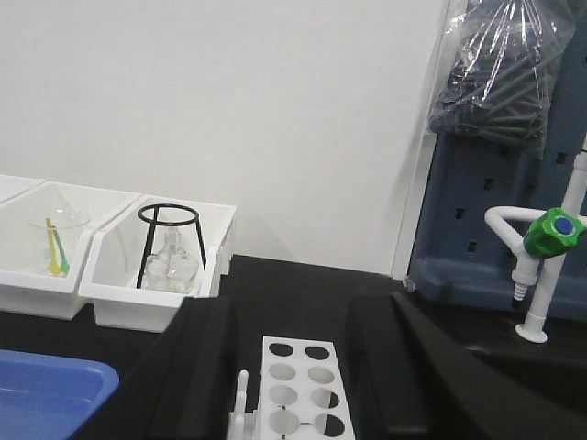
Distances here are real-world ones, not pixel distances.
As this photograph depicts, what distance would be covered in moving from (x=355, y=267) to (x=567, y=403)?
0.370m

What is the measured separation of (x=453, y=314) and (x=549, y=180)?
26.9 cm

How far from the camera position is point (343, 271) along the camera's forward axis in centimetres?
82.4

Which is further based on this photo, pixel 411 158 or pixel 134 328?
pixel 411 158

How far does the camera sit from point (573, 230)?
1.468 feet

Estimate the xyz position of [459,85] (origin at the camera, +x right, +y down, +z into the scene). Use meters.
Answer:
(0.239, -0.177, 0.657)

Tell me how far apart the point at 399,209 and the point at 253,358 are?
387mm

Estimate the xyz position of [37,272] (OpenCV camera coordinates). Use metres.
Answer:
(-0.379, 0.094, 0.681)

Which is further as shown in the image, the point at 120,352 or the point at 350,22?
the point at 350,22

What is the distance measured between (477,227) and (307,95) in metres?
0.362

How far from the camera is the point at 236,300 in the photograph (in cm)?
68.2

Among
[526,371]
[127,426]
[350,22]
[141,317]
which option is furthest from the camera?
[350,22]

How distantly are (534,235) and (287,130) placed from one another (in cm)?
42.5

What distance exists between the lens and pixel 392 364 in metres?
0.091

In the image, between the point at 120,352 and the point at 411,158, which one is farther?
the point at 411,158

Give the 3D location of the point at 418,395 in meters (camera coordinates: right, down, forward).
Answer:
(0.023, 0.034, 0.083)

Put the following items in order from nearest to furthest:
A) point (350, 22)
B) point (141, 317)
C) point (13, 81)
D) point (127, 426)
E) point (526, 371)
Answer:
point (127, 426) → point (141, 317) → point (526, 371) → point (350, 22) → point (13, 81)

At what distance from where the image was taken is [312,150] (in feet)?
2.552

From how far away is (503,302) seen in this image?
720 mm

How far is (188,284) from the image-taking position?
65.2 centimetres

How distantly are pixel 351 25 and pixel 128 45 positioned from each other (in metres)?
0.357

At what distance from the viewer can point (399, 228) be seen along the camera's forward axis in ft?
2.666

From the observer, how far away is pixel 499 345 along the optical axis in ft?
2.157
